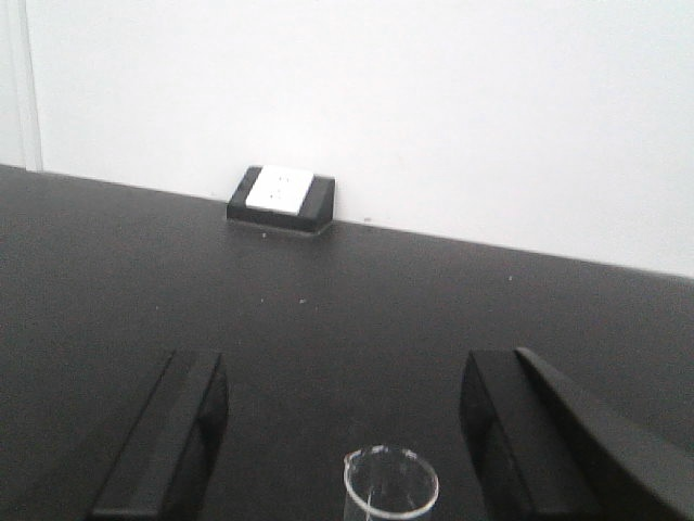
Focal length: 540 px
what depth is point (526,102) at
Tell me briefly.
From where the picture was taken, point (526,102) is about 732 mm away.

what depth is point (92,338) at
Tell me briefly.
From where the picture was taken, point (92,338) is about 484 mm away.

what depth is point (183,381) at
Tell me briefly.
From where the picture was taken, point (183,381) is about 103 mm away.

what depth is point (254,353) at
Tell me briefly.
From where the picture was taken, point (254,353) is about 480 mm away.

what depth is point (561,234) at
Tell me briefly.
From where the picture was taken, point (561,234) is about 780 mm away.

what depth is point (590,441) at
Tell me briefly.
From where the picture was taken, point (590,441) is about 80 mm away.

